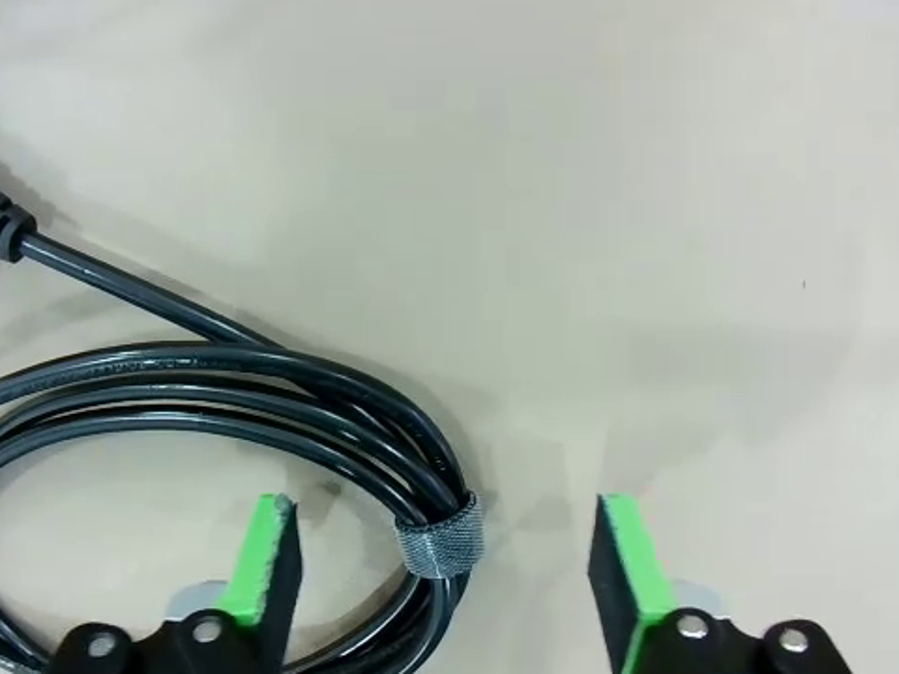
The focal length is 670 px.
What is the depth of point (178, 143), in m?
0.14
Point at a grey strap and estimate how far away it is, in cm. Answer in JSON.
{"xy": [439, 542], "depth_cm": 14.1}
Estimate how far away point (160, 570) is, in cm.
16.3
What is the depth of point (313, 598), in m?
0.16
